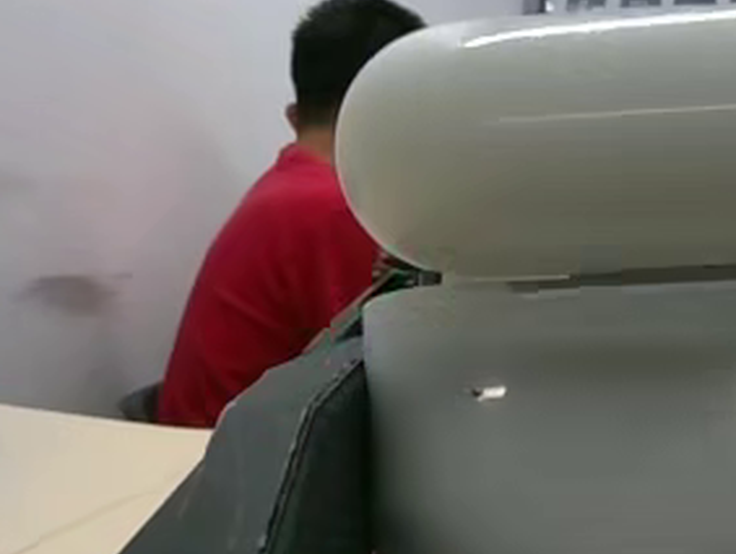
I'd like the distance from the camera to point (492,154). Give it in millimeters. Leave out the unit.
80
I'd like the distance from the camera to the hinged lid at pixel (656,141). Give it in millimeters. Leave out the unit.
77
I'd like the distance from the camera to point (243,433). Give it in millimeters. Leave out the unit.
85
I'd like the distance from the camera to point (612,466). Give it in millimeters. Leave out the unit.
82
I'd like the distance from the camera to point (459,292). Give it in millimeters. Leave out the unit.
90
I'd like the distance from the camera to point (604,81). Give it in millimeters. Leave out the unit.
78
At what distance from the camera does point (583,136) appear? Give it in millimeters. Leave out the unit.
78
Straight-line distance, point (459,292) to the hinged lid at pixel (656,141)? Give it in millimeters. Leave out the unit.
22
